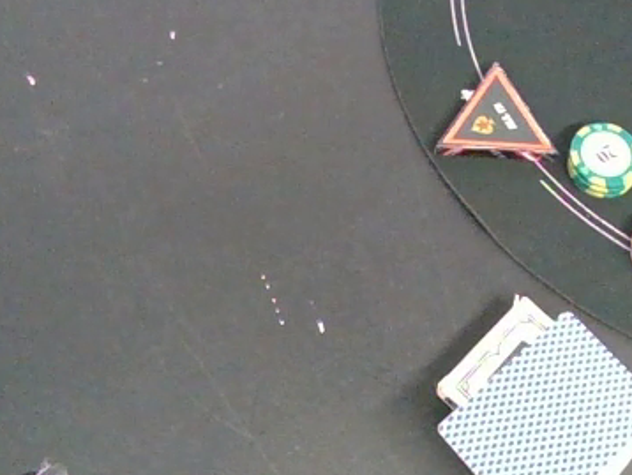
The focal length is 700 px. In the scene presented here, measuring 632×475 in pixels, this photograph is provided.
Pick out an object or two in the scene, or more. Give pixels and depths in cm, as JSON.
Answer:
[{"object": "card deck", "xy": [549, 437], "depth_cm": 29.5}]

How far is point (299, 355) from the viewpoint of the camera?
353mm

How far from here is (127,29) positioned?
1.428 feet

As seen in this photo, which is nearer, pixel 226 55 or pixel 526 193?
pixel 526 193

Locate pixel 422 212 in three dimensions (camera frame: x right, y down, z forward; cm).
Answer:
(5.9, -1.3, 38.0)

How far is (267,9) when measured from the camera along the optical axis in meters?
0.436

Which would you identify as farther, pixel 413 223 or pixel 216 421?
pixel 413 223

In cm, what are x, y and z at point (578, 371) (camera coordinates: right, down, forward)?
(12.0, 6.2, 30.6)

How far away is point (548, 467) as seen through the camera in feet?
0.955

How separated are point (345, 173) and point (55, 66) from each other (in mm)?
184

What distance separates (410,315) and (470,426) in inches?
2.96

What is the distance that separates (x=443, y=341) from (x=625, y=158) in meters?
0.145

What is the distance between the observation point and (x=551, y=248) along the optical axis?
367 mm

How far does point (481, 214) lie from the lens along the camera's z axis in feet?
1.236

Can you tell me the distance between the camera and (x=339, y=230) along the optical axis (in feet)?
1.242

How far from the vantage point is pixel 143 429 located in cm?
34.3

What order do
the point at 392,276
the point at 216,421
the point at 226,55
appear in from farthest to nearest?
the point at 226,55, the point at 392,276, the point at 216,421

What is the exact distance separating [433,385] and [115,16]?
290mm
